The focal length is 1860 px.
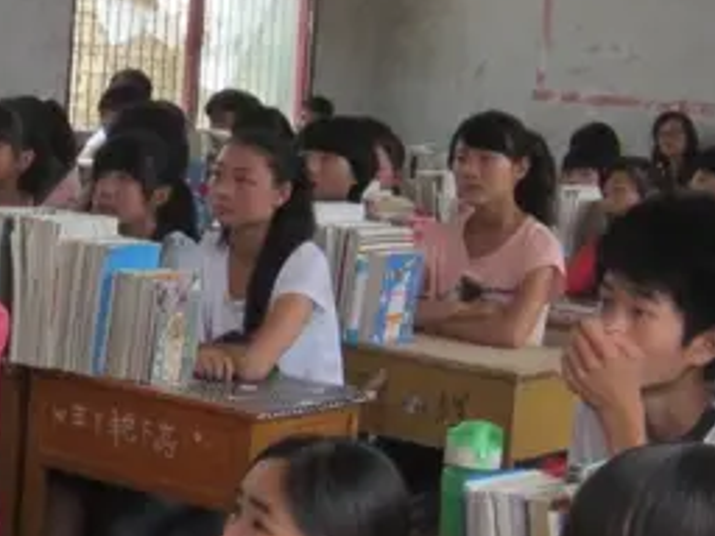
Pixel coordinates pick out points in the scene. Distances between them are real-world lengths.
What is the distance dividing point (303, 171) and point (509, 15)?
5.82m

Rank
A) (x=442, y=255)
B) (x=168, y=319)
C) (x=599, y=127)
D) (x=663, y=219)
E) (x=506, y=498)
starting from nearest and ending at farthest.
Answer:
(x=506, y=498)
(x=663, y=219)
(x=168, y=319)
(x=442, y=255)
(x=599, y=127)

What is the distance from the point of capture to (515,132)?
16.2 feet

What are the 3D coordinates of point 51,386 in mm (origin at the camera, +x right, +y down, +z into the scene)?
(-663, 258, 4001)

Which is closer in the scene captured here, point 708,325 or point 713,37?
point 708,325

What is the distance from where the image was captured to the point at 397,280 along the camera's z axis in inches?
181

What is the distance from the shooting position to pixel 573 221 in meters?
6.70

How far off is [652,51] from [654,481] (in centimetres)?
824

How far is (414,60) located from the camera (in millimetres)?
10374

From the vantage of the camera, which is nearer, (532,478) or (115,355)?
(532,478)

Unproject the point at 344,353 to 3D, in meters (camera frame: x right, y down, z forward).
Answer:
(-0.03, 0.21, 4.56)

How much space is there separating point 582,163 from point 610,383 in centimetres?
587

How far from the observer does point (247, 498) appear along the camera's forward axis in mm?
2071

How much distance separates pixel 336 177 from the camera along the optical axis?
5477mm

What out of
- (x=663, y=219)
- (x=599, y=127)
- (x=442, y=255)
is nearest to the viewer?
(x=663, y=219)

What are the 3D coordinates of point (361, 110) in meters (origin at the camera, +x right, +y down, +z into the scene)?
(0.02, -0.88, 10.45)

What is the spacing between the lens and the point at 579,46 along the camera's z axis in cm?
981

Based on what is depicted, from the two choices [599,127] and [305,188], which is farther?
[599,127]

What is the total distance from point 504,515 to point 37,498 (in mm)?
2049

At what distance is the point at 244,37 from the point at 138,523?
239 inches

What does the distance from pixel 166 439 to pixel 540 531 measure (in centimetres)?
174

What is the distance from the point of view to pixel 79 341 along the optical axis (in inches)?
154

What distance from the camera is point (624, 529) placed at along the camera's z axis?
153 cm
